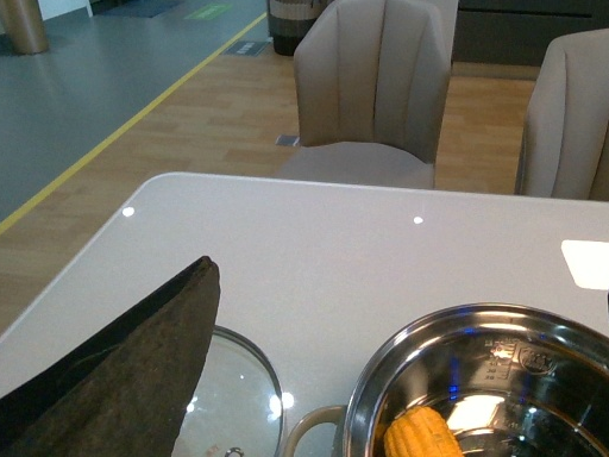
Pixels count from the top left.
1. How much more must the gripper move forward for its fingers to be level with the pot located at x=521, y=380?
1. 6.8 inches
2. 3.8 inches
1
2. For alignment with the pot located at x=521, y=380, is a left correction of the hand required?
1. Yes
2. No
2
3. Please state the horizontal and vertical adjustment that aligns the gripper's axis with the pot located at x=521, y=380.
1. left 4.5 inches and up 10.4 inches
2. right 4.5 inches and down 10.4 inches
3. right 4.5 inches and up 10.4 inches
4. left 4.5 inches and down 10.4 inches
2
